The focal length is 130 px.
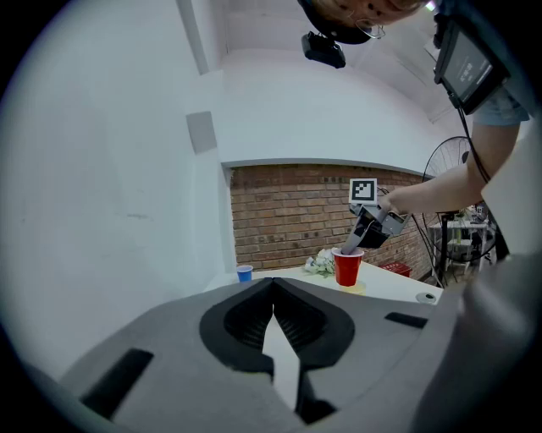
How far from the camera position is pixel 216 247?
25.43 inches

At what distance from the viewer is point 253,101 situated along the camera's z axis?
0.748 metres

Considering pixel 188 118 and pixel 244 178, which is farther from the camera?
pixel 244 178

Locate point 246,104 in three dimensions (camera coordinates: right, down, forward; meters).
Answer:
(-0.177, -0.814, 0.743)

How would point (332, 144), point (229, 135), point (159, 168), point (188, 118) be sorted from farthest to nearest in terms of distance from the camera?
1. point (332, 144)
2. point (229, 135)
3. point (188, 118)
4. point (159, 168)

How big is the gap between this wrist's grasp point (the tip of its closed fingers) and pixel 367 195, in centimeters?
27.1

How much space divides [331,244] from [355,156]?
27.62 inches

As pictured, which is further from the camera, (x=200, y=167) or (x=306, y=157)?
(x=306, y=157)

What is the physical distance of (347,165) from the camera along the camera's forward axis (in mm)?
975

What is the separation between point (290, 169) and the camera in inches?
36.45

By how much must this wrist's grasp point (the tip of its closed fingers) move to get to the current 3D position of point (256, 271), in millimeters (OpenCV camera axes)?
(-113, 332, 738)

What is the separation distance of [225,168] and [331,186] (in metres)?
0.809

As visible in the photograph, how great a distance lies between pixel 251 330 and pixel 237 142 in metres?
0.889

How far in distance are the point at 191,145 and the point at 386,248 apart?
175.9 centimetres

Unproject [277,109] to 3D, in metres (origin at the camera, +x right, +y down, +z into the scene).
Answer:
(0.044, -0.772, 0.762)

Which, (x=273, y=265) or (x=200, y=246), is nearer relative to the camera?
(x=200, y=246)

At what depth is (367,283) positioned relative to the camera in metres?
0.383

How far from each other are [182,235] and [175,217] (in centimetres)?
9.1

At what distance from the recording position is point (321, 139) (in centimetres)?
79.0

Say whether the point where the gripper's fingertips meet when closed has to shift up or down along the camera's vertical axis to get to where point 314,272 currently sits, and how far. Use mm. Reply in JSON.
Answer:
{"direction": "down", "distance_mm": 213}

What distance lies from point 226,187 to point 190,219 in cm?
34.7

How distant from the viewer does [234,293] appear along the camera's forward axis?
0.251 ft

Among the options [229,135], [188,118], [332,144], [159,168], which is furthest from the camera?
[332,144]

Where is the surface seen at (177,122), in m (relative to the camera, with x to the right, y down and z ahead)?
(-0.464, -0.467, 0.460)

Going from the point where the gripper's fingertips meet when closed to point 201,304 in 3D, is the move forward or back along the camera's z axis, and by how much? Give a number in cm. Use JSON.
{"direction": "back", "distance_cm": 4.9}

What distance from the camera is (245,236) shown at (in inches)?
33.92

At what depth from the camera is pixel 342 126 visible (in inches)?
31.81
